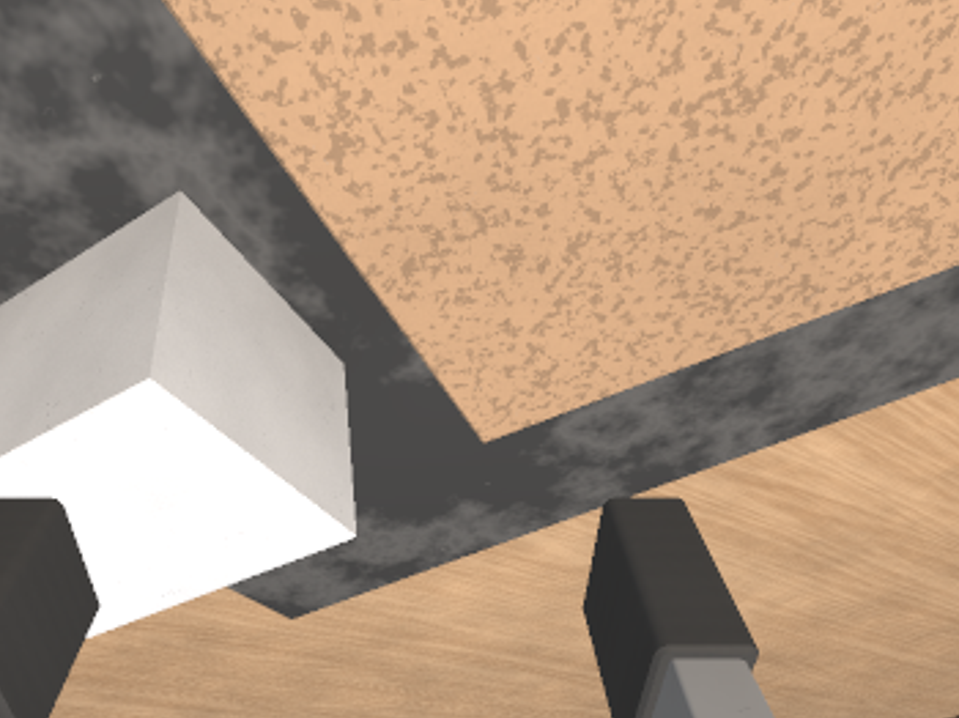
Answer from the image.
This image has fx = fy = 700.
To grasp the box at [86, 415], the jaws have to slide left.
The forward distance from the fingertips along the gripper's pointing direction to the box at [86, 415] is 1.5 in.
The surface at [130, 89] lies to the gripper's left.
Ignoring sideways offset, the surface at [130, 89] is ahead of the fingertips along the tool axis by 3.4 in.
